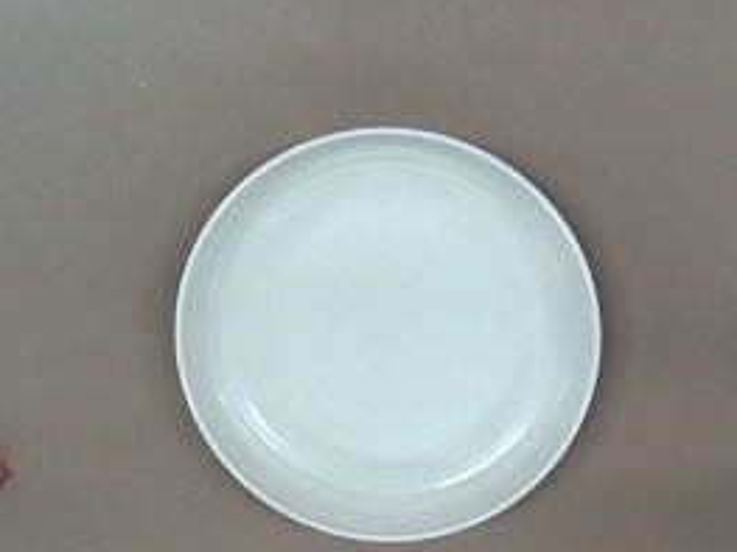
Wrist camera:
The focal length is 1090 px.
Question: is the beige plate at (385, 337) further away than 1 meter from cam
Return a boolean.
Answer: False

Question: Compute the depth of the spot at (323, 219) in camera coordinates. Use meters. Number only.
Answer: 0.519

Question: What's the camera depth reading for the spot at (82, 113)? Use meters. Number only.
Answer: 0.529

